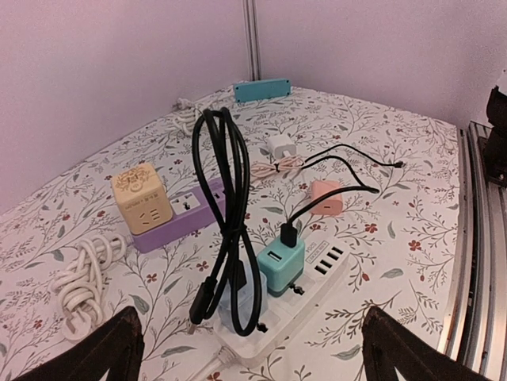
If the arm carries something sideways from the purple power strip at 191,220 to the white power strip at 326,257, which direction does it move across the picture, right or left?
Right.

Which would a tape measure from the camera show a bigger reading for, the teal plug at 280,261 or the purple power strip at 191,220?
The purple power strip.

In the camera image, which one lacks the other on its left side: the white power strip at 326,257 or the purple power strip at 191,220?
The purple power strip.

Suppose a toy car drives from the pink plug at 331,206 straight to the photo's left side. Does it have to cross the middle of the photo?
Yes.

